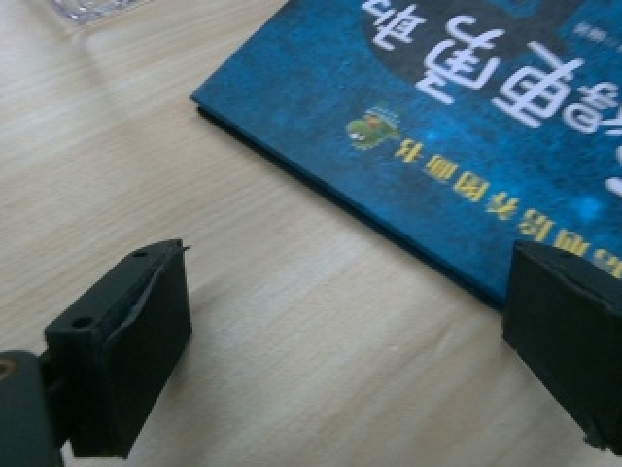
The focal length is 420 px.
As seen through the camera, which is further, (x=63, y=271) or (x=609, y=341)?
(x=63, y=271)

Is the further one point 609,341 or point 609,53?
point 609,53

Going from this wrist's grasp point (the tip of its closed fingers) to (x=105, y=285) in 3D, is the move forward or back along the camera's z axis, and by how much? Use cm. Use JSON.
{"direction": "back", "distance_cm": 4.0}

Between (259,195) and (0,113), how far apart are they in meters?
0.10

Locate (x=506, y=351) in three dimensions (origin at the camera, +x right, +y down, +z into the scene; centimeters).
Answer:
(5.1, 3.1, 10.9)

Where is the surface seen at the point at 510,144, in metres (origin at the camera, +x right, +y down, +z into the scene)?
(0.052, -0.023, 0.110)

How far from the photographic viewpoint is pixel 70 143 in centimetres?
13.8

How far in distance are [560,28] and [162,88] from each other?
0.440ft

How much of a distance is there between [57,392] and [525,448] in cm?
9.9

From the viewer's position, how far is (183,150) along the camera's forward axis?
0.14 metres

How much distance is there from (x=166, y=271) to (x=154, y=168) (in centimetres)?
6.4

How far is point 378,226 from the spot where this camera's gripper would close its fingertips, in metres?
0.02

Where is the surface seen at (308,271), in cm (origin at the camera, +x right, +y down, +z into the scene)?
(-0.1, 1.1, 11.9)

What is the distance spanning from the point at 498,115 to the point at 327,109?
0.156 ft

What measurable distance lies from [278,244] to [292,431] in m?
0.05

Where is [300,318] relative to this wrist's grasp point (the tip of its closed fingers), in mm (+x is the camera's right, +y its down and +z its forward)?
(-14, 15, -1)

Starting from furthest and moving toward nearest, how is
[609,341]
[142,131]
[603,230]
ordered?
[142,131], [603,230], [609,341]

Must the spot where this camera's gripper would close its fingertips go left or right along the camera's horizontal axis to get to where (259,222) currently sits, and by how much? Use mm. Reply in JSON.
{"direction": "left", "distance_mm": 26}

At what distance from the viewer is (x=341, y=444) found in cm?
9.8

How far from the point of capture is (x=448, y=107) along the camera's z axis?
119mm

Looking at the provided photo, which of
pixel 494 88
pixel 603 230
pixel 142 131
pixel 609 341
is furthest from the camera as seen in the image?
pixel 142 131

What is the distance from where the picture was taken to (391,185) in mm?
106

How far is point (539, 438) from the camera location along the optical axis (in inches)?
3.92

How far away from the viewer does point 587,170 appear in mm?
103

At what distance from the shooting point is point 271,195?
5.14 inches

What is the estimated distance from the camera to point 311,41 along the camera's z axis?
141mm

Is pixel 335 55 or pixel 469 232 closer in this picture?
pixel 469 232
